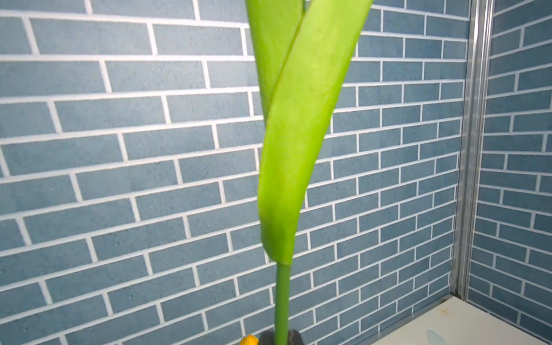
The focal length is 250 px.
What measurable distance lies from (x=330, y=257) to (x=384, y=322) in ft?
0.88

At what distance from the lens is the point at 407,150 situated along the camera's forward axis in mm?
554

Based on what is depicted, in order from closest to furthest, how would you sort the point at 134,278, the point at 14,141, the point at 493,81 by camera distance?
the point at 14,141
the point at 134,278
the point at 493,81

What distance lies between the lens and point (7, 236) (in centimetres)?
29.9

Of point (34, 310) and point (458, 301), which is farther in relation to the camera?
point (458, 301)

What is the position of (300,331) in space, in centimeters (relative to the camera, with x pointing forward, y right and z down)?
(49.0, 5.2, 31.1)

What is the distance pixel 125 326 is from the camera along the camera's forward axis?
359mm

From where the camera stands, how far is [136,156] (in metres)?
0.34

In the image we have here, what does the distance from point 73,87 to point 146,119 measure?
8.2 cm

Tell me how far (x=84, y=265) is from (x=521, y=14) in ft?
2.95

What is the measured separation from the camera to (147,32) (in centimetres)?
33.3

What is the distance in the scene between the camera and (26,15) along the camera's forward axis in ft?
0.95

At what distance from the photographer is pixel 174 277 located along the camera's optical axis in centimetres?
38.0

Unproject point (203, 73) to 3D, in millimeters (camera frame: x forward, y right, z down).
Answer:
(365, -103, -131)

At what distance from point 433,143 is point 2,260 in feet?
2.57

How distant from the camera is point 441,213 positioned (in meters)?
0.64

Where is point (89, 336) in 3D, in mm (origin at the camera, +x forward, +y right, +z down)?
(342, -269, 222)

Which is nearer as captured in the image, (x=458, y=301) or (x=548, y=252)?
(x=548, y=252)

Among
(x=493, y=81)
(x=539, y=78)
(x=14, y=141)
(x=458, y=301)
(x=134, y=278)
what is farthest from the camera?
(x=458, y=301)

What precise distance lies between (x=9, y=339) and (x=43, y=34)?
35.7 centimetres

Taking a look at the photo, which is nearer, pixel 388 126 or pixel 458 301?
pixel 388 126

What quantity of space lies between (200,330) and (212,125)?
321mm

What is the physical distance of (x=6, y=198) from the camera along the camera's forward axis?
0.30 meters
